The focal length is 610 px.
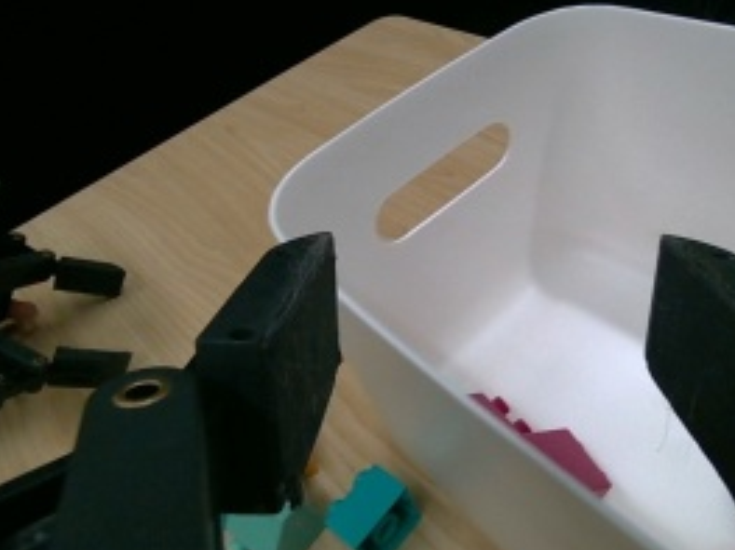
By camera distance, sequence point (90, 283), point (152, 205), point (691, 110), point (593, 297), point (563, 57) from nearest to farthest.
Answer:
point (691, 110) < point (563, 57) < point (593, 297) < point (90, 283) < point (152, 205)

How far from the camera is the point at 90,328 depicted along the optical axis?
43.2 centimetres

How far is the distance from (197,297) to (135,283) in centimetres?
5.9

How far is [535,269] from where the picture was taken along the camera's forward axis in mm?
335

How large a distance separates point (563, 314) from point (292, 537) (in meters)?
0.17

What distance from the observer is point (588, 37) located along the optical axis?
260 mm

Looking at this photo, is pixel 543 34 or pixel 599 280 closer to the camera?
pixel 543 34

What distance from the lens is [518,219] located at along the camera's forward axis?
317 mm

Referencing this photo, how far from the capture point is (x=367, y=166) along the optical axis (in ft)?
0.79

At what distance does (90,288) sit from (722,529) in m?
0.40

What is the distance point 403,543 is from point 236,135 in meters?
0.41

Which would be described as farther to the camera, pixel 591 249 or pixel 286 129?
pixel 286 129

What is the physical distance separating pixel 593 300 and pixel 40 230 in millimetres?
452

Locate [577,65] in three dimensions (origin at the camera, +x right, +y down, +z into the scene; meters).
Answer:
(0.098, -0.098, 0.271)

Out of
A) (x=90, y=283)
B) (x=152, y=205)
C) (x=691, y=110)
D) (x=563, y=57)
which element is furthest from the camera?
(x=152, y=205)

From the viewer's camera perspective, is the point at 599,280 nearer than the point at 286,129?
Yes

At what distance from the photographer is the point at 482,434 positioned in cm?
14.1

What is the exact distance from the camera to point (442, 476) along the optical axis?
0.25 metres

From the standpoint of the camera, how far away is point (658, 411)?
268mm

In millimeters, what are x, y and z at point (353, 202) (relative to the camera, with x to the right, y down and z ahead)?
(-5, -29, 244)

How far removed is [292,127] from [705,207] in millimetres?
377

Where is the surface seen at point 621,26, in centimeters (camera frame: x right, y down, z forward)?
(11.0, -10.8, 24.7)

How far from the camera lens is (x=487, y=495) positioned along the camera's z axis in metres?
0.19
